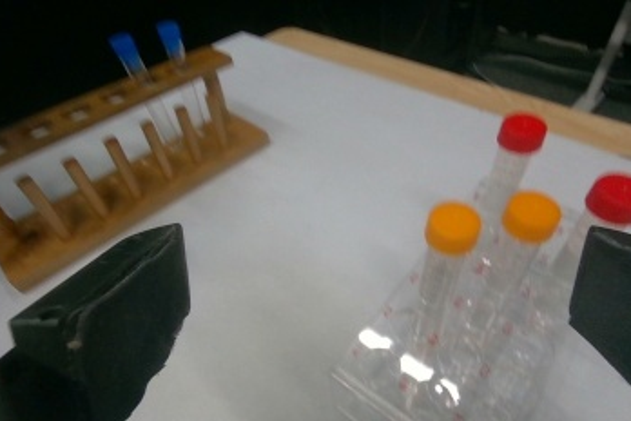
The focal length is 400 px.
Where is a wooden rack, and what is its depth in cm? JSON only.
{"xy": [35, 242], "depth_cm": 30.2}
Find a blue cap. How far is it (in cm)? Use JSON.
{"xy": [169, 31], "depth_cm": 31.4}
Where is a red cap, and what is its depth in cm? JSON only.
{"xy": [617, 202], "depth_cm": 15.1}
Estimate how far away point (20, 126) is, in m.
0.288
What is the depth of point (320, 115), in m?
0.440
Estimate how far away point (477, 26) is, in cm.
152.9
